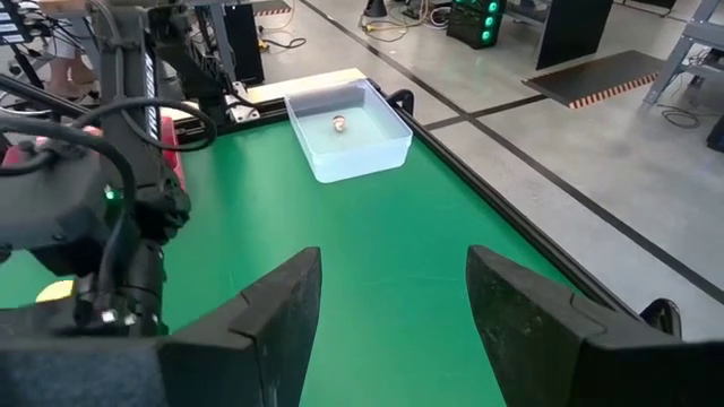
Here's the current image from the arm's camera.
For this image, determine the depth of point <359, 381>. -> About 16.2 inches.
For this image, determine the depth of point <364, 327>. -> About 18.1 inches.
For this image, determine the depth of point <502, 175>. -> About 82.3 inches.
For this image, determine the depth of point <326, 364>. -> About 16.7 inches.
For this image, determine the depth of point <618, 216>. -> About 72.5 inches.
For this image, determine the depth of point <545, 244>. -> About 21.2 inches.
